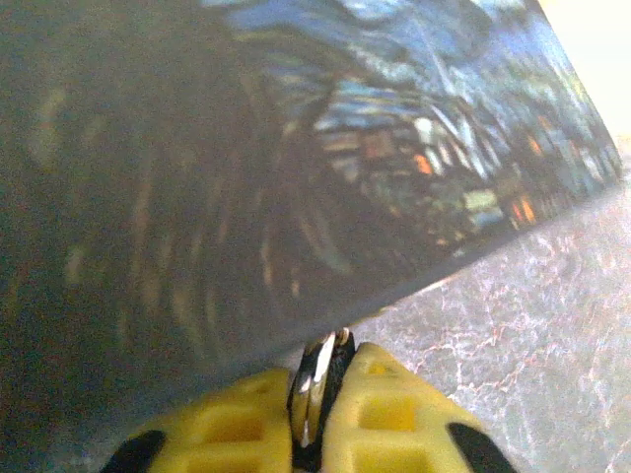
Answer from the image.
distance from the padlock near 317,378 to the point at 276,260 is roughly 45 mm
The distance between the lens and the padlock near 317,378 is 75 mm.
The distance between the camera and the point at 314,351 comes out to 79 mm.
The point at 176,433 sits 61 mm from the camera.
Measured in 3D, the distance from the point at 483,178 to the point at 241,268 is 159 mm.
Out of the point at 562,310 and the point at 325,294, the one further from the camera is the point at 562,310.
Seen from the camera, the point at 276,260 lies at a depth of 114 mm.
